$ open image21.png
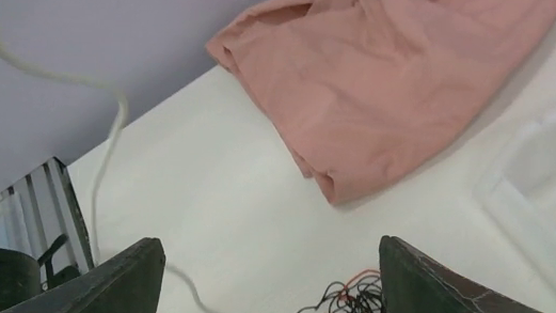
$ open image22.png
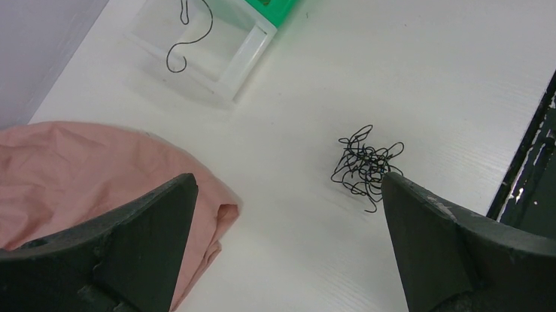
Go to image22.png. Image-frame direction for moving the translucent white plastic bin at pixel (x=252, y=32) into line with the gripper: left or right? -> right
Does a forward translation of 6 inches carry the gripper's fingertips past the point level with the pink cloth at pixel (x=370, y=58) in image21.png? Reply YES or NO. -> NO
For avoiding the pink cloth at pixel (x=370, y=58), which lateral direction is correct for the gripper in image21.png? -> left
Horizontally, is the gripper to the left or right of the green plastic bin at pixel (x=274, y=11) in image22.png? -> right
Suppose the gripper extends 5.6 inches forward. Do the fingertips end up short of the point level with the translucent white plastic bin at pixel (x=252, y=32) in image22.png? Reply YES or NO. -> YES
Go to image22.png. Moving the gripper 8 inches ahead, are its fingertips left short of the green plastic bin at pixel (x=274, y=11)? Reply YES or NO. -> YES
